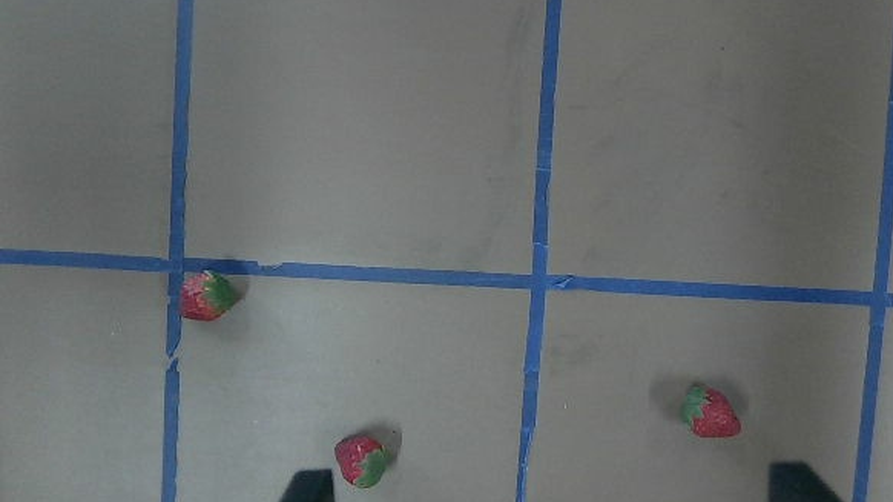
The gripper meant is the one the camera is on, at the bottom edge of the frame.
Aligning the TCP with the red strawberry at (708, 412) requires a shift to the right.
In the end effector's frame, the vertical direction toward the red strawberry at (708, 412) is down.
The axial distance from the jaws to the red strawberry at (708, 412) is 29.6 cm.
